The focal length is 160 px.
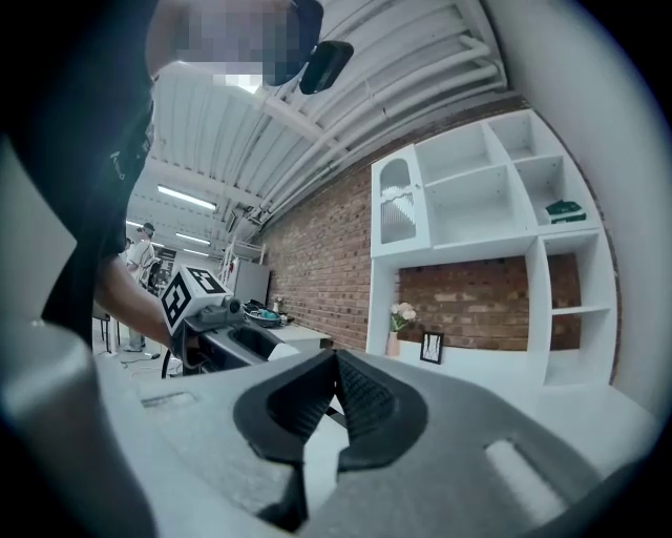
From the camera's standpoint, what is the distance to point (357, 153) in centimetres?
156.8

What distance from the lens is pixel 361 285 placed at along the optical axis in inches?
49.63

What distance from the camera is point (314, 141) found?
1.606 m

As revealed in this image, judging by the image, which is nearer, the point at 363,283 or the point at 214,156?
the point at 363,283

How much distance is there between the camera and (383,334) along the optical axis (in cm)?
83.2

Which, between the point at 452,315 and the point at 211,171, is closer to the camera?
the point at 452,315

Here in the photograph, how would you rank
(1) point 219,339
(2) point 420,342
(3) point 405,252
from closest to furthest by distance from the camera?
(1) point 219,339
(3) point 405,252
(2) point 420,342

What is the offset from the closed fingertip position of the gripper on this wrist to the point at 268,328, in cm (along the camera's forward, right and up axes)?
(119.5, -60.2, -49.8)

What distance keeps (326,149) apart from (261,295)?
7.599 feet

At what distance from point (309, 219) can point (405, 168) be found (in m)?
1.549

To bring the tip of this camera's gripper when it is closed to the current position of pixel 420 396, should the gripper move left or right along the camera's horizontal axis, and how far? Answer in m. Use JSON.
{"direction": "right", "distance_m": 0.041}

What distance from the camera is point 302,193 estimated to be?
7.705 ft

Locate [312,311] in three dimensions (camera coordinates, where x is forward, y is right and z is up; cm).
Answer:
(163.6, -25.7, -47.7)

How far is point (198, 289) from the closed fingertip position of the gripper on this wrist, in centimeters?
17.2

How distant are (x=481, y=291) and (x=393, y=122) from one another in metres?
1.580

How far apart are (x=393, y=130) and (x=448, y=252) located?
1.396 metres

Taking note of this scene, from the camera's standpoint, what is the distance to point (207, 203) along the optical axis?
252.1 cm

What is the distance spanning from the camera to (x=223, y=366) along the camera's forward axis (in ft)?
0.444

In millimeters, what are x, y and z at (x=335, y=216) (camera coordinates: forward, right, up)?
(1702, -12, 547)

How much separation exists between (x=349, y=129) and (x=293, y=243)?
5.384 ft

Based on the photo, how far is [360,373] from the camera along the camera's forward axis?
0.250 feet

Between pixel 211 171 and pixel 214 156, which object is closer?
pixel 214 156

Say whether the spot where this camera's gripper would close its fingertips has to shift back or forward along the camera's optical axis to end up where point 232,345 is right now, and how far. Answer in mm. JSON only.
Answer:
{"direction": "forward", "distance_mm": 38}

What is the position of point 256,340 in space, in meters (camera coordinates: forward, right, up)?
(0.206, -0.117, -0.109)

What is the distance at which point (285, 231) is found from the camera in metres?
2.638

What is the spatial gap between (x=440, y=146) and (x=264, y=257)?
3.294 m

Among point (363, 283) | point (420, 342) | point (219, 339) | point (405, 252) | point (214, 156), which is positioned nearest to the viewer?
point (219, 339)
